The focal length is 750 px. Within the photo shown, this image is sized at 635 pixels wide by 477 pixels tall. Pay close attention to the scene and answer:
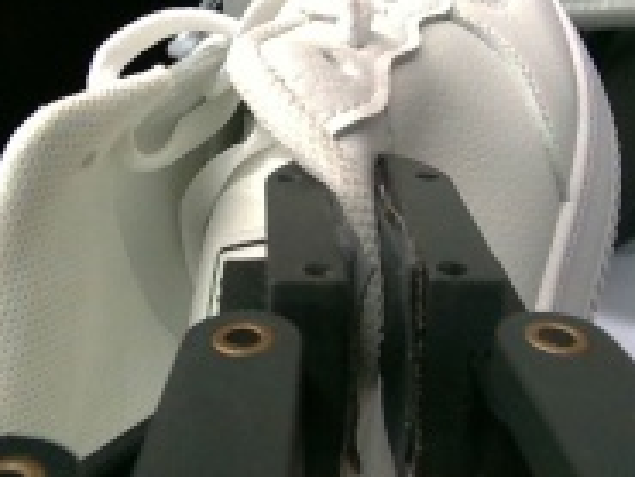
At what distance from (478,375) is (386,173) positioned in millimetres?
43

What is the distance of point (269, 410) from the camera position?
6.6 centimetres

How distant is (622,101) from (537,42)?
29.0 cm

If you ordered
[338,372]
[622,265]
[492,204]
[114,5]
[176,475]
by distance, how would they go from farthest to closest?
[114,5] > [622,265] > [492,204] > [338,372] > [176,475]

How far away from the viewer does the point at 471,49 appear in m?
0.163

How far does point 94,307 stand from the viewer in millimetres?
139

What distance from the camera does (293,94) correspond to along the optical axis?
12.7cm

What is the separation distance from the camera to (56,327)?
128mm

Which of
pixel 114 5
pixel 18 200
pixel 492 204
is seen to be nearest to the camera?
pixel 18 200

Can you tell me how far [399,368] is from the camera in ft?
0.291

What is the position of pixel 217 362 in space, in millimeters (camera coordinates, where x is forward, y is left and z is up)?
(72, 9, -12)

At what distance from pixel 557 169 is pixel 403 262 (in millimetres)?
89

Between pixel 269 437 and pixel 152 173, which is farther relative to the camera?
pixel 152 173

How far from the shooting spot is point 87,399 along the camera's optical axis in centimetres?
13.4

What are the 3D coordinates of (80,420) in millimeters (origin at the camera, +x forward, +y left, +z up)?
(132, 41, -32)

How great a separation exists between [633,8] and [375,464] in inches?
8.07

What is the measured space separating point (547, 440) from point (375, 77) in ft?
0.297

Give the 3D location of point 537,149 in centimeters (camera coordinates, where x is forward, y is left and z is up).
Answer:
(16.5, -4.8, 2.0)

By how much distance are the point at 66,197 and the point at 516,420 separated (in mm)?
91

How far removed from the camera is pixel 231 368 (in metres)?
0.071

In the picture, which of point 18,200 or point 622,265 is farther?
point 622,265

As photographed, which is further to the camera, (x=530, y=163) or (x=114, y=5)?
(x=114, y=5)

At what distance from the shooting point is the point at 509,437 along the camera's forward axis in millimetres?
74
